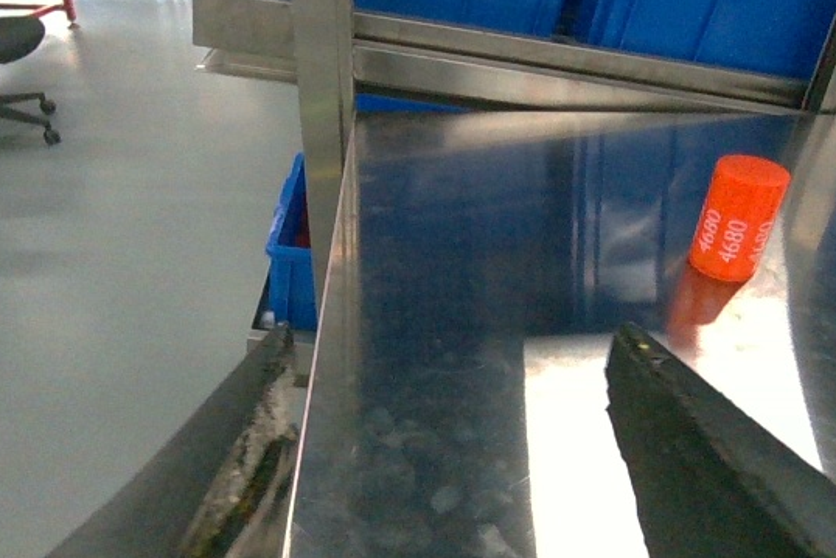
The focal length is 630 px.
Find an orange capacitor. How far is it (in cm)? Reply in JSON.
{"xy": [737, 219], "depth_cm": 43.6}
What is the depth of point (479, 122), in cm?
72.4
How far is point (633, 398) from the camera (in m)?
0.091
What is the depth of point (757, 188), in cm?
42.0
